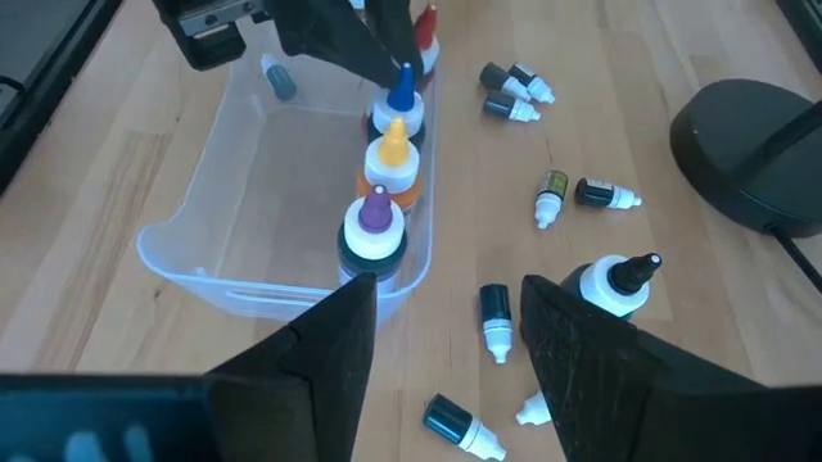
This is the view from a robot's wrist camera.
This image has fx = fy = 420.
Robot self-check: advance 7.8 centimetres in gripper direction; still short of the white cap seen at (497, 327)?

Yes

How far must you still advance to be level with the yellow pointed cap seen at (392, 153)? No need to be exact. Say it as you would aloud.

Ten centimetres

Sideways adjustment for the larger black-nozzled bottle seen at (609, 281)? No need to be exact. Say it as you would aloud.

Eight centimetres to the right

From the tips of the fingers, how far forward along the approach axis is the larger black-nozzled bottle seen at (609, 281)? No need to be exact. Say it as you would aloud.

Eight centimetres

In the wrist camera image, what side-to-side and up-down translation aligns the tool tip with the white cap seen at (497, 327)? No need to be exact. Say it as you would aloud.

Four centimetres to the right / nine centimetres down

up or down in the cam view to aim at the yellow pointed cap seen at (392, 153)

Up

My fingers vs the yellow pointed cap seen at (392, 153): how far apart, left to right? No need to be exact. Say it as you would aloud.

Two centimetres to the left

